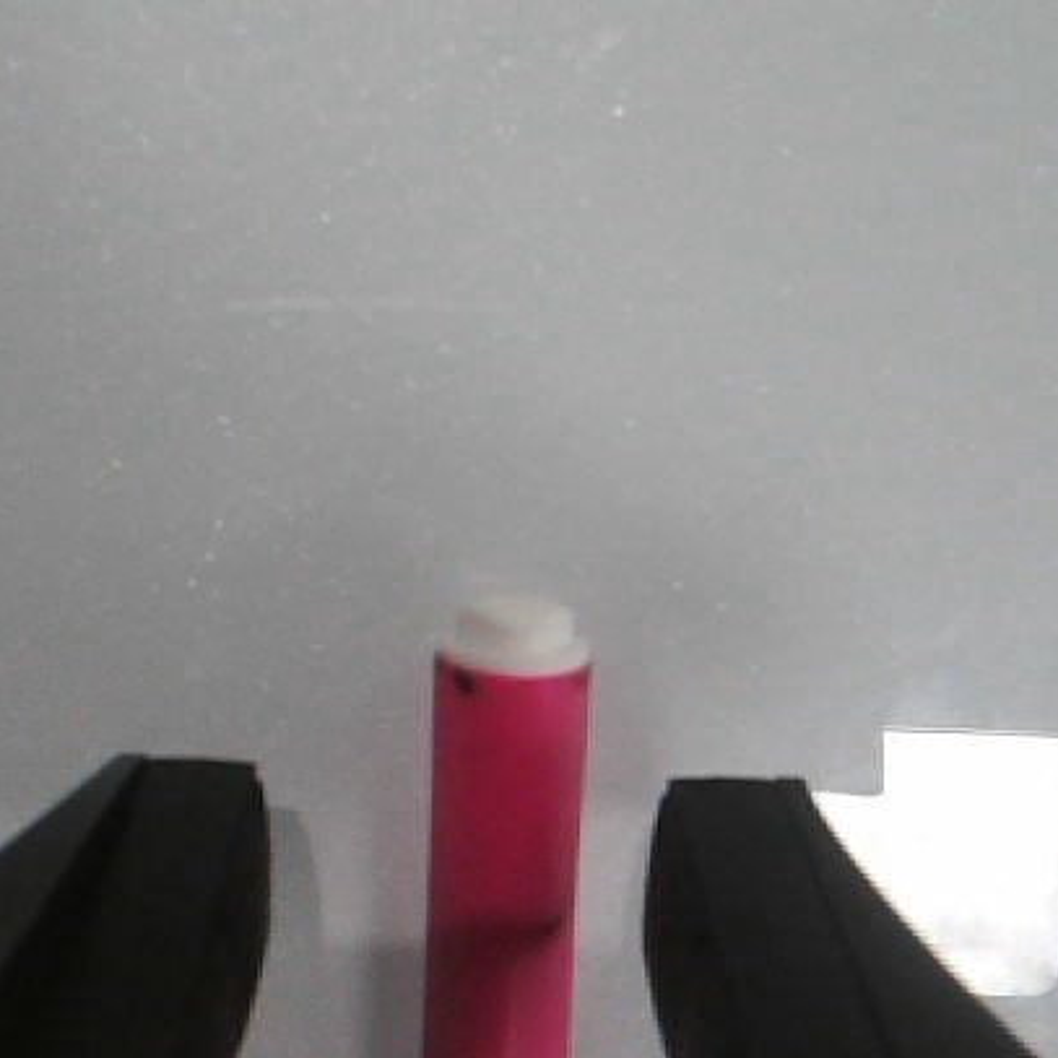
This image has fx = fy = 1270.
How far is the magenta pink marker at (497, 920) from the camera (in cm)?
12.4
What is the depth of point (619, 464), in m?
0.134
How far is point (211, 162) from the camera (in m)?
0.128
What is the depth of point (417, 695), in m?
0.136
